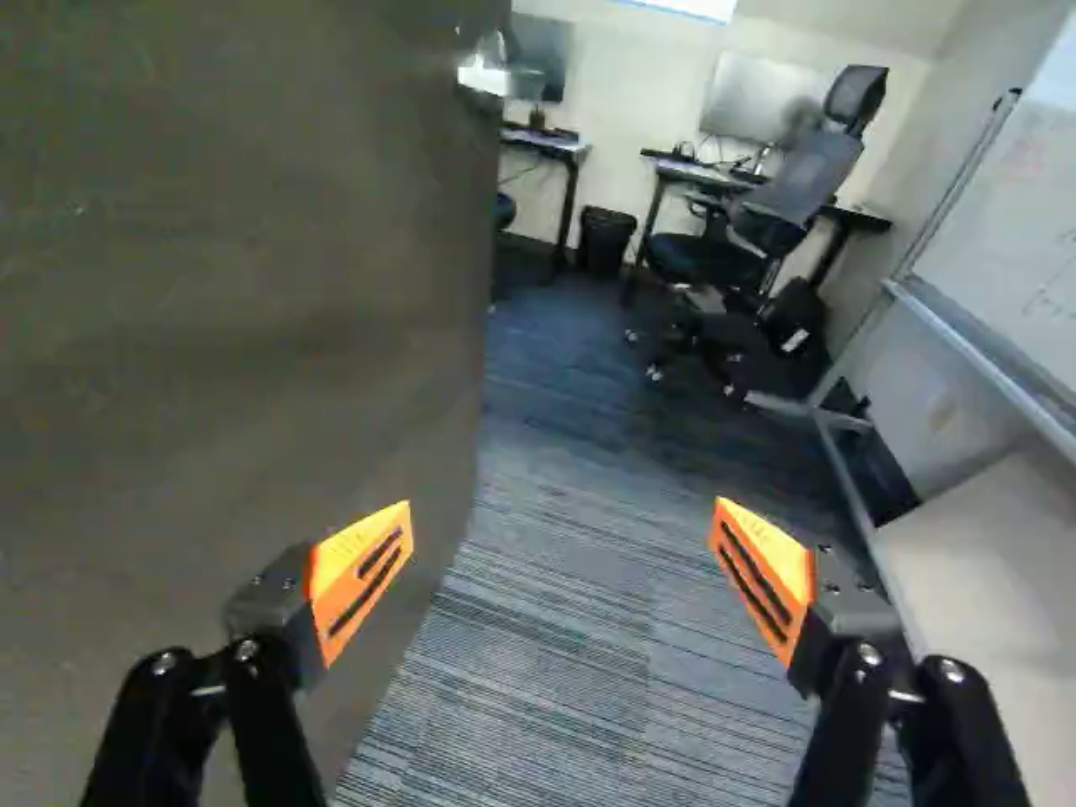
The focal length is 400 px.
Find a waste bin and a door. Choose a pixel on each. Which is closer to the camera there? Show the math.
Waste bin: pixel (606, 241), depth ~ 260.9 cm
Door: pixel (221, 337), depth ~ 26.4 cm
Comparison: 26.4 < 260.9
Closer to the camera: door
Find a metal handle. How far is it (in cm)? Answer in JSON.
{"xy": [486, 76], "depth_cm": 43.2}
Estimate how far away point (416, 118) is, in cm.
40.0
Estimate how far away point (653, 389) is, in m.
1.840
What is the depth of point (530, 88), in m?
0.485
